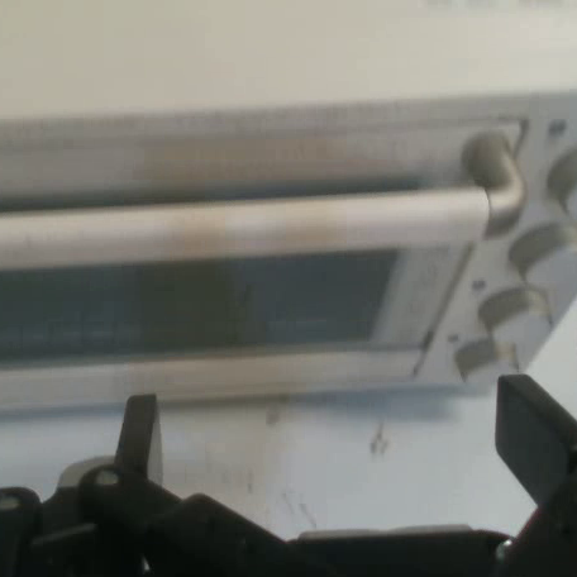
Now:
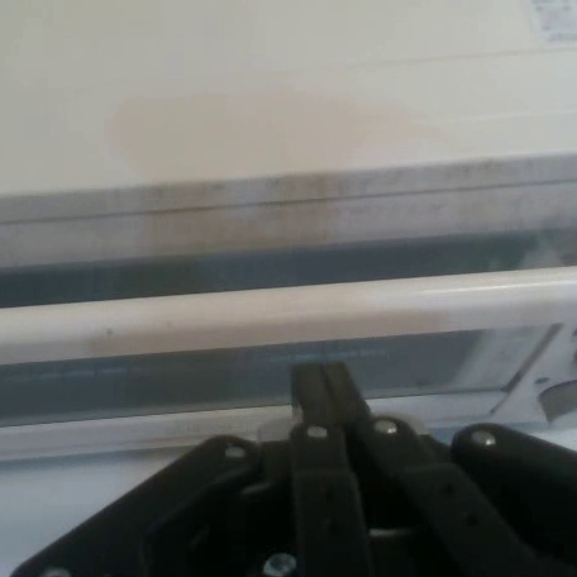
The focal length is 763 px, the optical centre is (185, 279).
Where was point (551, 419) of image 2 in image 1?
[465, 377]
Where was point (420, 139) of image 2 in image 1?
[305, 84]
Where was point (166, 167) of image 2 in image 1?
[85, 103]
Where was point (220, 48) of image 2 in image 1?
[142, 10]
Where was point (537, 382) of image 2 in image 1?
[449, 340]
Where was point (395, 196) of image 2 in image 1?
[285, 134]
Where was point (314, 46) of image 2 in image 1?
[223, 9]
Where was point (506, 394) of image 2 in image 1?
[423, 352]
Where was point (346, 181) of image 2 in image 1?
[240, 118]
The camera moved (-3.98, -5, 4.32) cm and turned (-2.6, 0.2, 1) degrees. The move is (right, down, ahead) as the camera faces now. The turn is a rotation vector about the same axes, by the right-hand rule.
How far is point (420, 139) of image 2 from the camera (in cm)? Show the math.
Match in image 1: (305, 84)
Lens distortion: small
Corrected for the turn = (305, 84) rotated by (2.6, -0.2, -1) degrees = (300, 45)
Parallax in x = 300 − 420 = -120 px
Pixels from centre = 300 − 185 = 115 px
Depth = (focal length × move right − pixels from centre × move ahead) ÷ parallax = (763 × (-3.98) − 115 × 4.32) ÷ (-120) = (-3036.74 − 496.8) ÷ (-120) = -3533.54 ÷ (-120) = 29.4 cm
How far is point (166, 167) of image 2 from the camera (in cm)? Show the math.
Match in image 1: (85, 103)
Lens distortion: small
Corrected for the turn = (85, 103) rotated by (2.6, -0.2, -1) degrees = (78, 68)
Parallax in y = 68 − 167 = -99 px
Pixels from centre = 68 − 279 = -211 px
Depth = (focal length × move down − pixels from centre × move ahead) ÷ parallax = (763 × (-5) − (-211) × 4.32) ÷ (-99) = (-3815 − (-911.52)) ÷ (-99) = -2903.48 ÷ (-99) = 29.3 cm
